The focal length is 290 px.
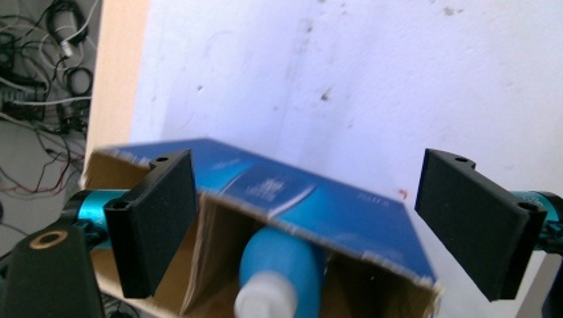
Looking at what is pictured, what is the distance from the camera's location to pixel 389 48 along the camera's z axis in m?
0.30

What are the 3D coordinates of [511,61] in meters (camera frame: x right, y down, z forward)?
(0.220, -0.093, 0.273)

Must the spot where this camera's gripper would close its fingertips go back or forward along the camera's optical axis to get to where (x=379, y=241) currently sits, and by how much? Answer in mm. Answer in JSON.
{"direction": "forward", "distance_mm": 71}

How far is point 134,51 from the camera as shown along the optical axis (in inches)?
15.01

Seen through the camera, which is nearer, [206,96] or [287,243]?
[287,243]

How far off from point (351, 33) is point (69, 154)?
1.46 m

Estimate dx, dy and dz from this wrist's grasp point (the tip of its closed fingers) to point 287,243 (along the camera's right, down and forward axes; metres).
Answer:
(-0.006, 0.046, 0.070)

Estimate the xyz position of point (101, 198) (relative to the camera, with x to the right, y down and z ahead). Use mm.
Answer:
(-50, 11, 79)

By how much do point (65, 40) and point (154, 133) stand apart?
118.4 centimetres

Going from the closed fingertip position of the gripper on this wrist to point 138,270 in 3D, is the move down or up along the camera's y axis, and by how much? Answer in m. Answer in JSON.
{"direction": "down", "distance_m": 0.021}

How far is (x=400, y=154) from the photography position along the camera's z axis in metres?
0.31

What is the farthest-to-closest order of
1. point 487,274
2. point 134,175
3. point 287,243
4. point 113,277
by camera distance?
point 134,175, point 113,277, point 287,243, point 487,274

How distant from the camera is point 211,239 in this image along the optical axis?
8.64 inches

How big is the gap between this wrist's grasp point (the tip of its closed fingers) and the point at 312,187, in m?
0.16

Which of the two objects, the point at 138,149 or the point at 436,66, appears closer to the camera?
the point at 138,149

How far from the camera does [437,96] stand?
0.961 ft

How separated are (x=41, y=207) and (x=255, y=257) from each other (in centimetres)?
169.8

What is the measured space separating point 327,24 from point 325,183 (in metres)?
0.17

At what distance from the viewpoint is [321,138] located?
0.33 metres

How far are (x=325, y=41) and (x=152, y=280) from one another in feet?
0.98

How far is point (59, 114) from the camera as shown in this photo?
1284 millimetres

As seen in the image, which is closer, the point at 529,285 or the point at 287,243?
the point at 287,243

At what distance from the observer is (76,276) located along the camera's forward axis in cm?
5.3

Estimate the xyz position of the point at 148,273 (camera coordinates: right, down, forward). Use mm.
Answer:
(-34, 29, 73)

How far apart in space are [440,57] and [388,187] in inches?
5.63

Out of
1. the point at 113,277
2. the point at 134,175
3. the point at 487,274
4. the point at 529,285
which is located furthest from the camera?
the point at 529,285

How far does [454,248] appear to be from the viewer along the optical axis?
8.7 centimetres
